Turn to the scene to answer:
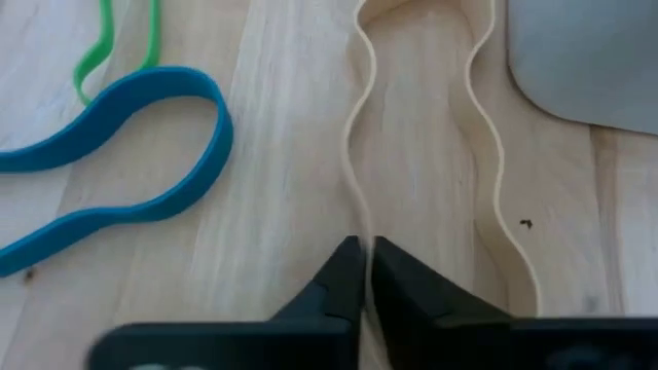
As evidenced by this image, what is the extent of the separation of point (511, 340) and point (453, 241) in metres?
0.073

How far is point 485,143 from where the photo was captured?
0.365 ft

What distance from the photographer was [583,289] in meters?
0.106

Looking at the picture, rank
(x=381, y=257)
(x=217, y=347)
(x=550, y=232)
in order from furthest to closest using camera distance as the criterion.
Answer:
1. (x=550, y=232)
2. (x=381, y=257)
3. (x=217, y=347)

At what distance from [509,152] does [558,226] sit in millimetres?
29

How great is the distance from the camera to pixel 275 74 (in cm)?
11.7

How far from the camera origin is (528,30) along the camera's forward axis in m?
0.117

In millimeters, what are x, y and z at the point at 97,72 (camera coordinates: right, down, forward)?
(-84, -41, 117)

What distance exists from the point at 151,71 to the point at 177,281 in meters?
0.069

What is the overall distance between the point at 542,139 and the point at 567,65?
0.025m

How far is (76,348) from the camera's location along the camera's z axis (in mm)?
97

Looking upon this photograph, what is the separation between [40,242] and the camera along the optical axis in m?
0.096

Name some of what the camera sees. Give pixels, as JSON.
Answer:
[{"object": "thin tan wavy rubber band", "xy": [483, 134]}, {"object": "pale translucent plastic bin", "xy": [590, 57]}]

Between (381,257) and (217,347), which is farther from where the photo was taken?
(381,257)

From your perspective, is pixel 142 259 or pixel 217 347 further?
pixel 142 259

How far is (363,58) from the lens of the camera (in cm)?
11.9

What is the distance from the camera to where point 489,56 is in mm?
124

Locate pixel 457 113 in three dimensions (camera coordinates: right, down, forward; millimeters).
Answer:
(44, -26, 117)
